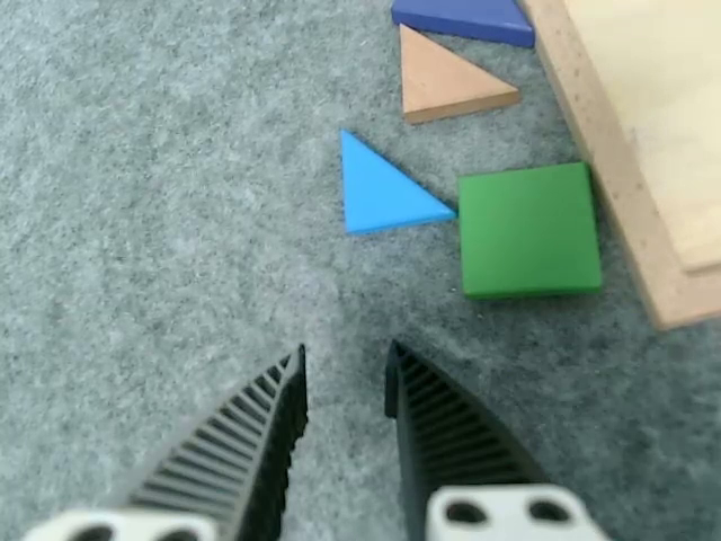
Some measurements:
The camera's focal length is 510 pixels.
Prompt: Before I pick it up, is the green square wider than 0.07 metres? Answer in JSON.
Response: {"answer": false}

